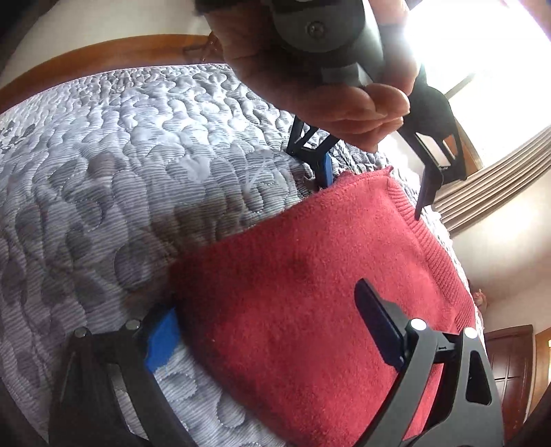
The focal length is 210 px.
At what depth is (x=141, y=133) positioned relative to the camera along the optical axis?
11.5cm

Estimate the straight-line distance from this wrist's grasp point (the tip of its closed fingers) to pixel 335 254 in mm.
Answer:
47

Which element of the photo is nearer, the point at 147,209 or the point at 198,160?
the point at 147,209

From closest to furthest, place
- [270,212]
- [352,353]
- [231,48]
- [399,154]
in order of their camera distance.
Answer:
[231,48] → [352,353] → [270,212] → [399,154]

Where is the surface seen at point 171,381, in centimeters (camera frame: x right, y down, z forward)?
(-5.3, 7.9, 7.5)

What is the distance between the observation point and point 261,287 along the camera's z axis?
0.11m

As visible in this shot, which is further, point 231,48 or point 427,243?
point 427,243

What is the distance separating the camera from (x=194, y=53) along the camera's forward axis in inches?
48.94

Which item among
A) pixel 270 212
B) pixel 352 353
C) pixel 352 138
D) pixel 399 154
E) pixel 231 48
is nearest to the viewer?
pixel 231 48

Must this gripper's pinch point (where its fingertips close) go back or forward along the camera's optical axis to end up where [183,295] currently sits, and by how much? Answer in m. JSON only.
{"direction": "back", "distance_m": 0.037}

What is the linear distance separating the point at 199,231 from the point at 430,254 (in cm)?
27.2

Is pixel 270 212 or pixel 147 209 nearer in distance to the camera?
pixel 147 209

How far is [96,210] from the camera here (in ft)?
0.25

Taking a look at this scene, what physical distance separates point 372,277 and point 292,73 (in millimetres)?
154

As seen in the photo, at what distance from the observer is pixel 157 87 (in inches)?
6.40

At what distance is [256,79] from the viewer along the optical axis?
0.08 meters

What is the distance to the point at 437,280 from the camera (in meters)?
0.21

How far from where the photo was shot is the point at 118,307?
0.238 ft

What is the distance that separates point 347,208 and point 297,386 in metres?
0.14

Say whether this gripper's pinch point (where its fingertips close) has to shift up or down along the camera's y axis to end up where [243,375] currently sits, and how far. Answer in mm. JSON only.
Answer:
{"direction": "down", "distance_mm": 40}

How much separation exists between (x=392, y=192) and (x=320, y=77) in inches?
8.81

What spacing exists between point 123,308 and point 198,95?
0.20 meters

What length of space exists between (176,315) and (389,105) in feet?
0.43

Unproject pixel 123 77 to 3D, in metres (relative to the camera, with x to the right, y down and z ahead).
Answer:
(-0.274, -0.266, 0.231)

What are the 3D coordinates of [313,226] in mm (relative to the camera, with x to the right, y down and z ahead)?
(25, 0, 142)

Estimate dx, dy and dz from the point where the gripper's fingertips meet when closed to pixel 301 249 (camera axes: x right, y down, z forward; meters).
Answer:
(0.014, -0.022, 0.002)

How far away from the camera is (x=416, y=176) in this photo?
3.363ft
